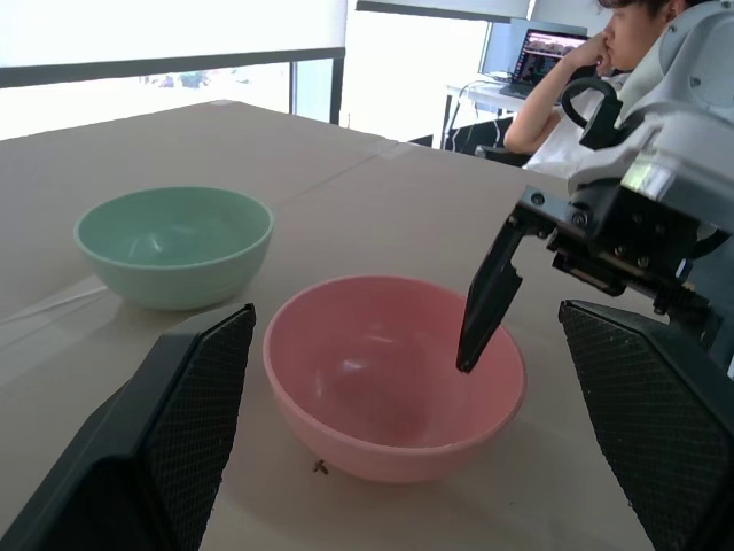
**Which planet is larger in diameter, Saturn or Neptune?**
Saturn is larger in diameter than Neptune.

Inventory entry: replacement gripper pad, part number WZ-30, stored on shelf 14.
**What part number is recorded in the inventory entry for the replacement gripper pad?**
The recorded part number is WZ-30.

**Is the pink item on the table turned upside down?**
No, its open side faces upward.

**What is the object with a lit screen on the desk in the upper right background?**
A laptop computer

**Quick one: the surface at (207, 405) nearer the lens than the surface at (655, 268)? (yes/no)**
Yes

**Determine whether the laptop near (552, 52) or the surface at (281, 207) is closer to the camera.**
The surface at (281, 207)

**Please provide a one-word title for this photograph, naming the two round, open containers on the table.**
Bowls

